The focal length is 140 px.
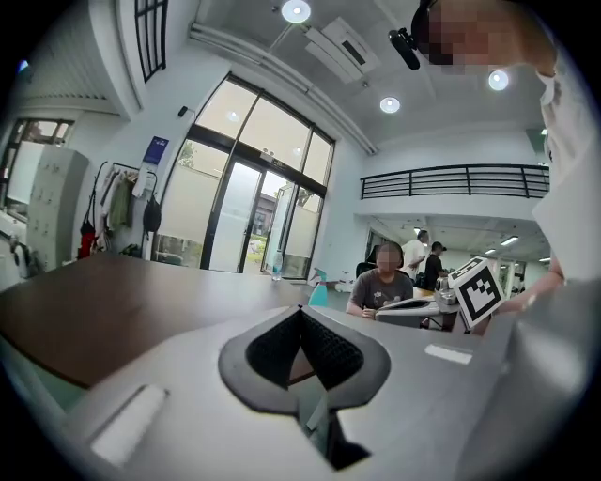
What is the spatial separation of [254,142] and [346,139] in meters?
2.883

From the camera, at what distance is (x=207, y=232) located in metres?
2.278

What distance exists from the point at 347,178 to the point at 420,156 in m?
2.201

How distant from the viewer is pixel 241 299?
54.5 cm

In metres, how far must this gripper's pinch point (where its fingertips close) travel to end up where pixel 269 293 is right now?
0.635

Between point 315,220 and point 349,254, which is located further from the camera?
point 349,254

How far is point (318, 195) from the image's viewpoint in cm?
370.4

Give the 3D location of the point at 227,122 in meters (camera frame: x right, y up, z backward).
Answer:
(-1.416, 2.302, -2.153)

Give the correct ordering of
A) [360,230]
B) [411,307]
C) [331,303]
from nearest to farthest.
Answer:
[411,307] → [331,303] → [360,230]

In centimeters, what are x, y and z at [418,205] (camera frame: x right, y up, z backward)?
(290.8, 84.0, -285.3)

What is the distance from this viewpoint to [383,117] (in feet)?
10.013

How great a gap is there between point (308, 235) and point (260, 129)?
8.976 ft

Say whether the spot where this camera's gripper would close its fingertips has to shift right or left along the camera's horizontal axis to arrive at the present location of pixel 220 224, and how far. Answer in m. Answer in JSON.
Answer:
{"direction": "left", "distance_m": 1.476}

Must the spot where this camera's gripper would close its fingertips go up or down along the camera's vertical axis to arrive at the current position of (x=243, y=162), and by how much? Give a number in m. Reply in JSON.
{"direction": "up", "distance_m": 1.574}

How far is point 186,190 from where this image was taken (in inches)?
78.62

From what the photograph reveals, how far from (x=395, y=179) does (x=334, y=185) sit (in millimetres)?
1817

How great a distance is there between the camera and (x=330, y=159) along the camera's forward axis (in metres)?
3.805

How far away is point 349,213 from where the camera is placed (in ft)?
13.512

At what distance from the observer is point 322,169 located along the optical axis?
12.373 feet

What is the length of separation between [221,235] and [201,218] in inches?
18.50

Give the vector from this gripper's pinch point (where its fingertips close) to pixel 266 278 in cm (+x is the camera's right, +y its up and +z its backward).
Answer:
(-24.0, -21.8, -84.1)

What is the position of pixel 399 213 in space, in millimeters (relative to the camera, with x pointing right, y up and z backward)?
(2597, 671, -3236)

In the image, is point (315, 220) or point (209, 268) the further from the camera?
point (315, 220)

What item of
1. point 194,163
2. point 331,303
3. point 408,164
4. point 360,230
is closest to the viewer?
point 194,163

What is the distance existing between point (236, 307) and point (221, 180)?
253.9 centimetres

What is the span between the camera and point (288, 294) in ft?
2.429
